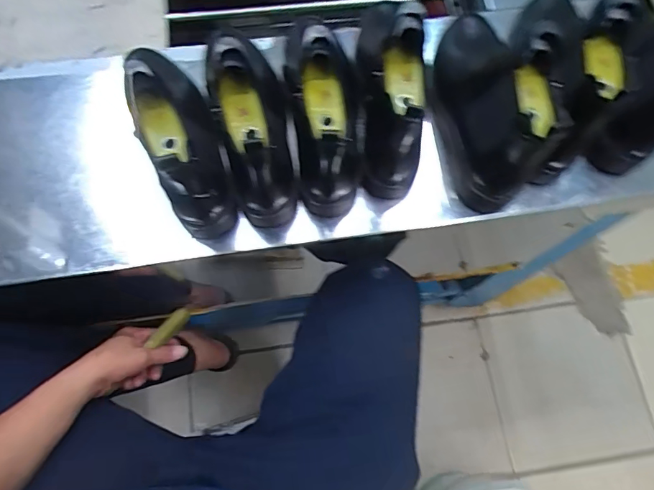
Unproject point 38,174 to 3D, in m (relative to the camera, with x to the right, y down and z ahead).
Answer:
(-0.353, -0.086, 0.556)

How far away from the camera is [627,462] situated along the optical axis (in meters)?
1.143

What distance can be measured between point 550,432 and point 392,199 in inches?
37.16

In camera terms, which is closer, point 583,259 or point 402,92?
point 402,92

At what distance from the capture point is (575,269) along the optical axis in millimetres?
1274

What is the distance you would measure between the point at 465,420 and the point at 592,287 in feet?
1.705

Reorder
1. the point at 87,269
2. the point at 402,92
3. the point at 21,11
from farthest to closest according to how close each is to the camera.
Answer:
the point at 21,11 → the point at 87,269 → the point at 402,92

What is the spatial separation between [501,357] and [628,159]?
2.659 ft

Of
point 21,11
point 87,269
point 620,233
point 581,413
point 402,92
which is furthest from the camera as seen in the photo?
point 620,233

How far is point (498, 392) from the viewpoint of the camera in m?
1.203

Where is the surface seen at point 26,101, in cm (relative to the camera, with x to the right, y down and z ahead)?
(-38.4, -18.3, 57.9)

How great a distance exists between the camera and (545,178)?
544mm

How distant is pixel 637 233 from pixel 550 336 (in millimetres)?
454

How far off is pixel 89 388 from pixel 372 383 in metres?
0.349

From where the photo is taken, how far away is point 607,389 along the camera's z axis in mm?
1201

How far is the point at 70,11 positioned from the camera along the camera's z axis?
27.77 inches

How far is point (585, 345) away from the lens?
124.4cm

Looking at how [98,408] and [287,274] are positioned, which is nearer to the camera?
[98,408]

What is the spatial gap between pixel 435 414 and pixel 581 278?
0.557 m

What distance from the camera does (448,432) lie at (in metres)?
1.190

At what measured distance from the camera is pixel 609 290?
1281 millimetres

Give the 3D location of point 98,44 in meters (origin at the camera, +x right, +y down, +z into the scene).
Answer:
(-0.356, -0.313, 0.708)
